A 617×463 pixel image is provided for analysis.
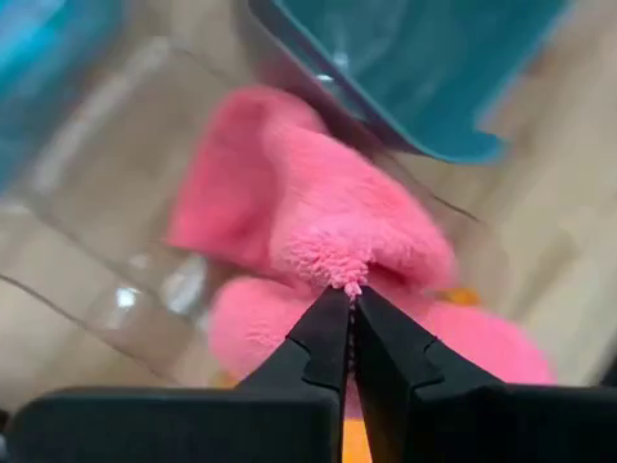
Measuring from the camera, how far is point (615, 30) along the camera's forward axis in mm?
371

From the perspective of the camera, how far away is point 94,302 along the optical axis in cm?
28.0

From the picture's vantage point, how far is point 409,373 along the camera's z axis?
63 millimetres

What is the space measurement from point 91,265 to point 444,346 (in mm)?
266

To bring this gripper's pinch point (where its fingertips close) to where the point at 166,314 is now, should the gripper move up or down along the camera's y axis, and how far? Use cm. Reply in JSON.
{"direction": "down", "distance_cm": 3.8}

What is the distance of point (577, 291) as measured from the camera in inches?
15.43

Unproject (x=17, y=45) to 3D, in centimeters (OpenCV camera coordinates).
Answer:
(-17.1, -10.9, 24.4)

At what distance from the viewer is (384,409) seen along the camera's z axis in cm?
7.3

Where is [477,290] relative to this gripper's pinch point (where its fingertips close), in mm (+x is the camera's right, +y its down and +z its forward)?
(137, 31, 253)

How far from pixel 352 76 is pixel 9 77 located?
22.0 cm

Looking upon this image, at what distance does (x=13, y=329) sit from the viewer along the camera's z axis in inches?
10.60

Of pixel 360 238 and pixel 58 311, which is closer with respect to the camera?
pixel 360 238

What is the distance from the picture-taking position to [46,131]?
264mm

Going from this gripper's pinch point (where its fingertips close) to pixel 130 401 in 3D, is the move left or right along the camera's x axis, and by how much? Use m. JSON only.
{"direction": "left", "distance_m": 0.026}

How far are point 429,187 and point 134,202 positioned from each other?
224 millimetres

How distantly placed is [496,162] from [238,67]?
0.23m

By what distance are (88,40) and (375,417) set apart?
287 millimetres

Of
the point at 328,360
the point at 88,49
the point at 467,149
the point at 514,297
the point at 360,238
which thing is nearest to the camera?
the point at 328,360

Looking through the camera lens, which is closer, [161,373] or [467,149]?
[467,149]

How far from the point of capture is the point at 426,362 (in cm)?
6.5

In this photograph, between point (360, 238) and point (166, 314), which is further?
point (166, 314)

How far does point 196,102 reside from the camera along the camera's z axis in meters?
0.28

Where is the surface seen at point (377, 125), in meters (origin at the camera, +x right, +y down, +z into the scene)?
(0.035, -0.053, 0.209)

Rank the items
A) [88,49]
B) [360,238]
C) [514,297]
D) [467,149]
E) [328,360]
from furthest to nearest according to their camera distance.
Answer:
[514,297], [88,49], [467,149], [360,238], [328,360]

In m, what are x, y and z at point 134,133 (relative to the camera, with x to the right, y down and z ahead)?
(-0.115, -0.065, 0.276)

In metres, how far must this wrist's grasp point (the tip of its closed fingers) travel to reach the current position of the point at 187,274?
0.21

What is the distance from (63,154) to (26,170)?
0.02 m
